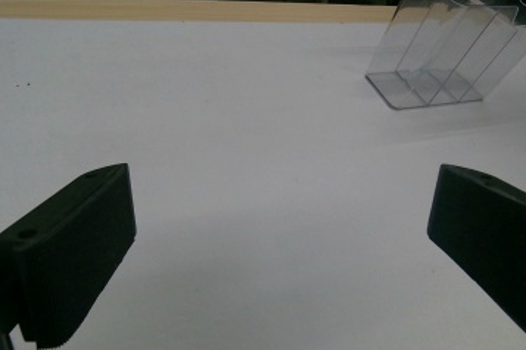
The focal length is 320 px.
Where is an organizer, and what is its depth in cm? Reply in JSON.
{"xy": [457, 40], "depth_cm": 26.8}
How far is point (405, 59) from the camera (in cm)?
30.6
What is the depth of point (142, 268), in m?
0.18
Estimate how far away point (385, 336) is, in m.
0.18
